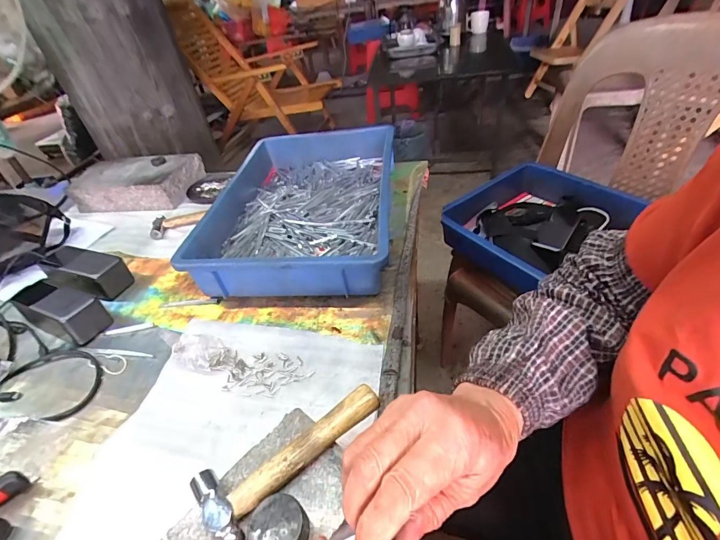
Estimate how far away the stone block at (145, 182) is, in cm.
85.3
